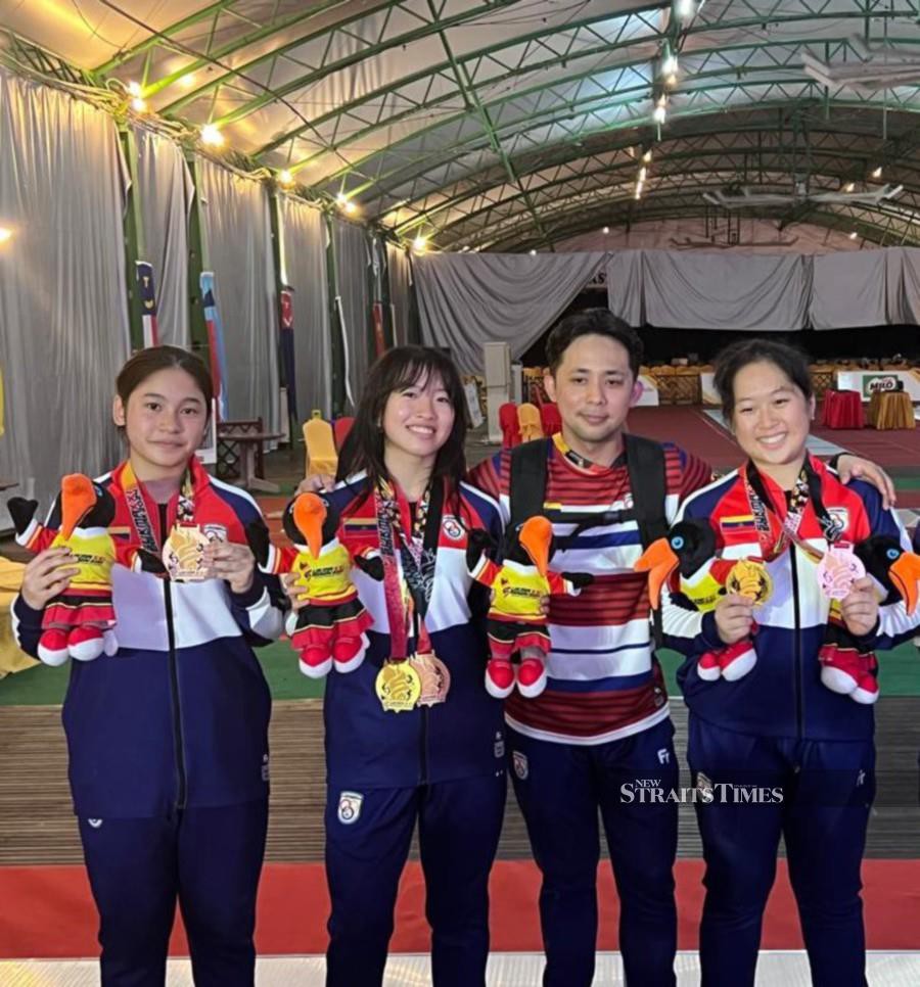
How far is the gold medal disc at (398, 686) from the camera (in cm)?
174.4
